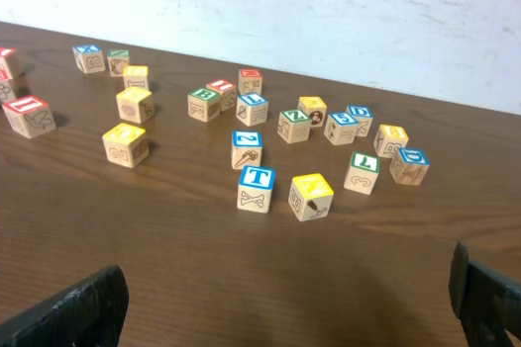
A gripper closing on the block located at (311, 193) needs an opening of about 4 centimeters.
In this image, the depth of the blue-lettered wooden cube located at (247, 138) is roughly 33 centimeters.
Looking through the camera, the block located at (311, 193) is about 28 centimeters away.
